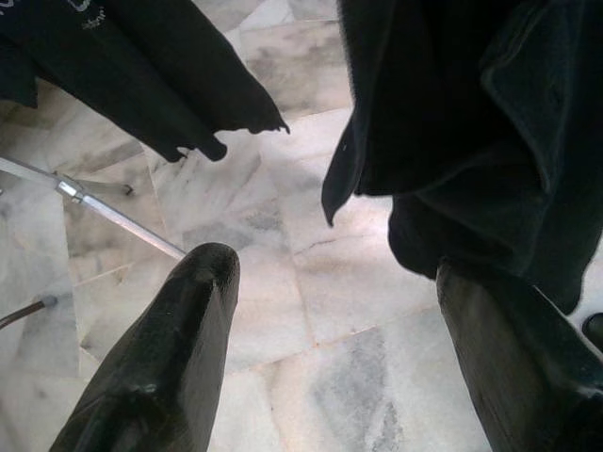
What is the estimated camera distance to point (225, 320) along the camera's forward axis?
85mm

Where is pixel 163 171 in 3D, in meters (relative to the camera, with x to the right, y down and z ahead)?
(-0.386, -0.150, 1.031)

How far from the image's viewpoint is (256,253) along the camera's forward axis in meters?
0.854

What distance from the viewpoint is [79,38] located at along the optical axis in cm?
52.9

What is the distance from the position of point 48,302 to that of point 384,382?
875mm

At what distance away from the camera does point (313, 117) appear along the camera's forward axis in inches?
36.81

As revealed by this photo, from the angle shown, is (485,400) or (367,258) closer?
(485,400)

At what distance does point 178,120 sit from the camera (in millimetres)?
697

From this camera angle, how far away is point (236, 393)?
764mm

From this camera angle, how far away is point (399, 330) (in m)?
0.723

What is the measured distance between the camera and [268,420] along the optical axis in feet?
2.391

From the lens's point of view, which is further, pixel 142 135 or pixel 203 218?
pixel 203 218

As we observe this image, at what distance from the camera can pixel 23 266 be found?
107.8 cm

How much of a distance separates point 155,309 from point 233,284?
0.029 m

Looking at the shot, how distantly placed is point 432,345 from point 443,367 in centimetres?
4.1

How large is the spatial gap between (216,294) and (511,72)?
89 millimetres

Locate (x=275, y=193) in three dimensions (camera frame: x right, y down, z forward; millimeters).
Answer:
(-71, -78, 891)

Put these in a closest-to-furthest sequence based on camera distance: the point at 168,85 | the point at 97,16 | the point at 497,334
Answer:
1. the point at 497,334
2. the point at 97,16
3. the point at 168,85

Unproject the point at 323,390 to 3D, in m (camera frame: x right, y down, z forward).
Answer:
(0.034, 0.310, 0.723)

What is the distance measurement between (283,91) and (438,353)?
0.723 m

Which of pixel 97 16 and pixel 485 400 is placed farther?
pixel 97 16

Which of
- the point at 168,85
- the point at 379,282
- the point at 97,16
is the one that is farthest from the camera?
the point at 379,282

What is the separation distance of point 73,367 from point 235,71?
0.779 meters
